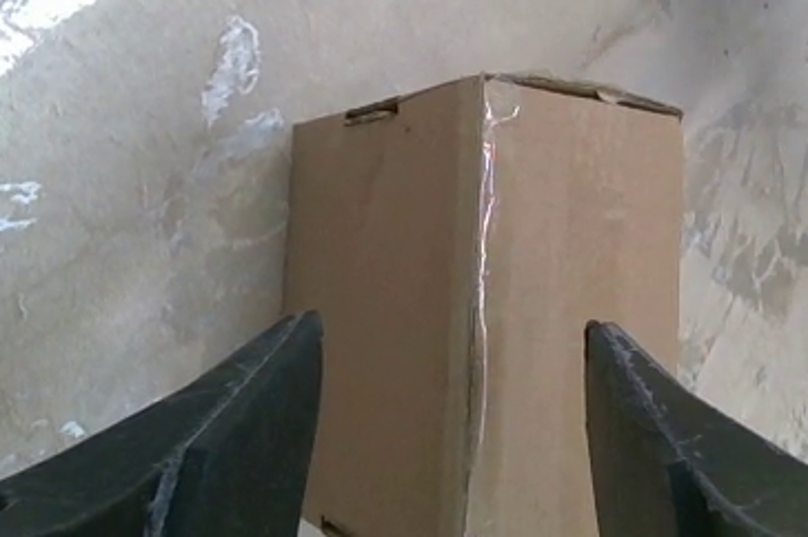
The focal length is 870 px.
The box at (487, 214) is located 1.3 inches from the end effector's fingertips.
